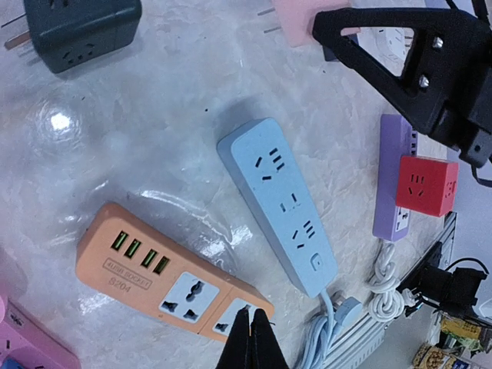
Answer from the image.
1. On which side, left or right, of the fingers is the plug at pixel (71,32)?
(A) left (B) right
(A) left
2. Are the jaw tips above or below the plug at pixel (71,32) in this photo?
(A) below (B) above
(A) below
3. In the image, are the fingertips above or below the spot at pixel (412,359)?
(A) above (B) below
(A) above
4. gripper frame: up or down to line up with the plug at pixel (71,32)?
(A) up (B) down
(A) up
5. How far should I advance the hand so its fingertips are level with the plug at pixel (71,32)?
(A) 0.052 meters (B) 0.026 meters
(A) 0.052 meters
